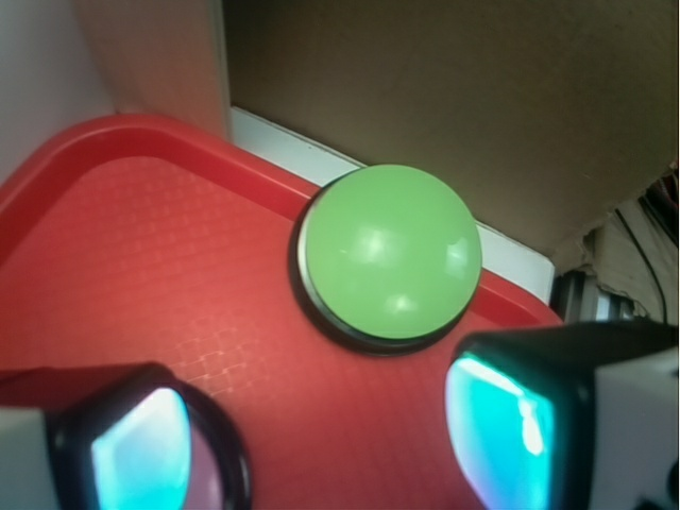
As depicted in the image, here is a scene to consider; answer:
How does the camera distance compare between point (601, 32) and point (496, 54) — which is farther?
point (496, 54)

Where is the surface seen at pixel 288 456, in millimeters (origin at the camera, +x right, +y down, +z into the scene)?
(-15, 83, 146)

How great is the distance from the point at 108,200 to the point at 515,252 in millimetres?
235

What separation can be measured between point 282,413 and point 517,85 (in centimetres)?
17.6

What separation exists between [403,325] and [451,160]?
106 millimetres

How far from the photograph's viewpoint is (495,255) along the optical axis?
0.210 meters

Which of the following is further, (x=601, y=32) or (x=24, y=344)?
(x=24, y=344)

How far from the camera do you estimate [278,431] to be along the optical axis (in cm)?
14.9

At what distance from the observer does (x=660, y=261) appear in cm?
20.7

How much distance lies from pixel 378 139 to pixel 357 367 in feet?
0.413

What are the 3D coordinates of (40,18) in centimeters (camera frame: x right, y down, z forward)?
(-12.5, -10.7, 13.6)

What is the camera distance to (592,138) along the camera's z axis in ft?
0.487

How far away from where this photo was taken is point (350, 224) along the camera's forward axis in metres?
0.142

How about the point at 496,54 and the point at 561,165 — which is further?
the point at 561,165

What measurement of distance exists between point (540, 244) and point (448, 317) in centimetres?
11.7

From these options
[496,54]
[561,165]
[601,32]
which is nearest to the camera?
[601,32]

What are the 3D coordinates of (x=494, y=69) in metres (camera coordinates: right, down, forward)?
(0.074, -0.082, 0.145)

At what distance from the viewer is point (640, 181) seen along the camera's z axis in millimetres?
152

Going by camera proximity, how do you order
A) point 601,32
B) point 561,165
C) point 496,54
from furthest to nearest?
point 561,165 → point 496,54 → point 601,32

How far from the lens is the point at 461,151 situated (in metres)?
0.184

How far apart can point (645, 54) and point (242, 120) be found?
0.203 m

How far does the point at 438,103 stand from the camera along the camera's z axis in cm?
16.8

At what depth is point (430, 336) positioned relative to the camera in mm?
139
